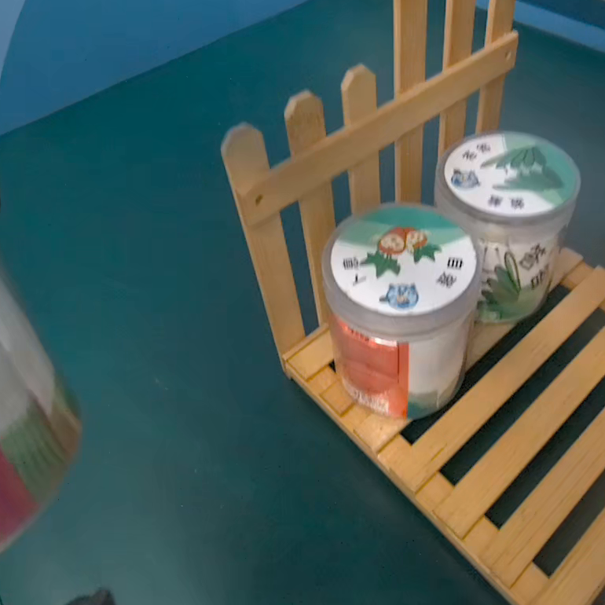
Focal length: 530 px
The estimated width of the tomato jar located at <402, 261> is 73 mm.
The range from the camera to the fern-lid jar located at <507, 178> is 320 mm.
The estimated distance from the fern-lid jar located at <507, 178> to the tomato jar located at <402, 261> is 93 mm.
